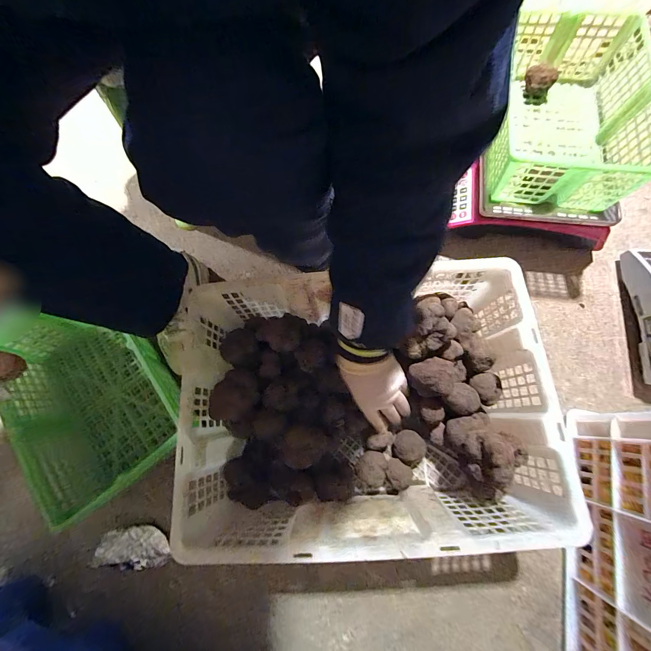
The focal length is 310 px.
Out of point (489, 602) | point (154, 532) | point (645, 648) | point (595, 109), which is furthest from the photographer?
point (595, 109)

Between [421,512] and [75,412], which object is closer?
[421,512]

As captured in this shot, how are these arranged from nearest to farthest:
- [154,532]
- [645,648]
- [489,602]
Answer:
[645,648]
[489,602]
[154,532]

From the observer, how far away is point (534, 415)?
0.397m

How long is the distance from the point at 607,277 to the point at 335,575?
0.723 metres

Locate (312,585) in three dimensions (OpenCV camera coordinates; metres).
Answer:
(-0.021, 0.402, 0.476)

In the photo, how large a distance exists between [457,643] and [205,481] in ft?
1.403

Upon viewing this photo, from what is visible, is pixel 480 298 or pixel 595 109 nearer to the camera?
pixel 480 298

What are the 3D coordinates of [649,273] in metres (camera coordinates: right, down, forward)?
(0.550, -0.088, 0.523)

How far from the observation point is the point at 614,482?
1.354ft

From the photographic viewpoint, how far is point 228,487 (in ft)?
1.538

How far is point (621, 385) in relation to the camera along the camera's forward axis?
0.534 metres

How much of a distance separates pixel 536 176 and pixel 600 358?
0.340 meters

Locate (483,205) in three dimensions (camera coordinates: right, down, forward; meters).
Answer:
(0.272, -0.206, 0.530)

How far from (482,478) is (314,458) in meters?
0.228

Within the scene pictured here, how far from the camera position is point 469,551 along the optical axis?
1.111ft

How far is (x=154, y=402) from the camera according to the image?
560 mm

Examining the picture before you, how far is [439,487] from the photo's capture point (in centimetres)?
50.3

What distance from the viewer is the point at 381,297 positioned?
0.349 metres

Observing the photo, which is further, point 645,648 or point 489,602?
point 489,602

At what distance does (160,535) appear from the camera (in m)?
0.497

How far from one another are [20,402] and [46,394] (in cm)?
3.9

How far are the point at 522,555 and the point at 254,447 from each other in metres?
0.444
